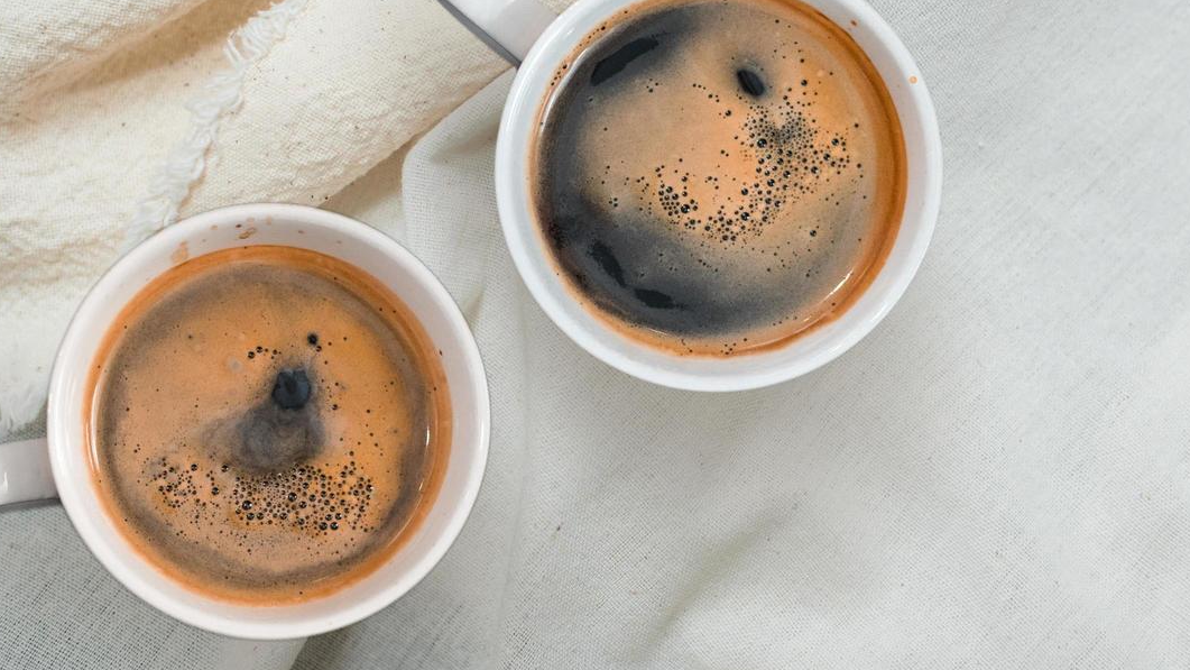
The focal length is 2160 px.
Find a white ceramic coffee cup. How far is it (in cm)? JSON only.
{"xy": [71, 395], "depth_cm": 40.0}
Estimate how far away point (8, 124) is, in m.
0.44
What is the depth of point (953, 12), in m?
0.46
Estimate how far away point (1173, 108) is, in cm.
46.5
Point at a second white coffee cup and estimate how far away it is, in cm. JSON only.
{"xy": [569, 34], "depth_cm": 42.1}
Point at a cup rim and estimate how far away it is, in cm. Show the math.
Location: (100, 516)
Edges: (49, 449), (487, 419)
Size in pixels = sqrt((487 - 49)^2 + (449 - 419)^2) = 439 px
Physical size: about 8.1 cm
Distance = focal length * physical size / size in pixels = 2160 * 8.1 / 439 = 39.9 cm
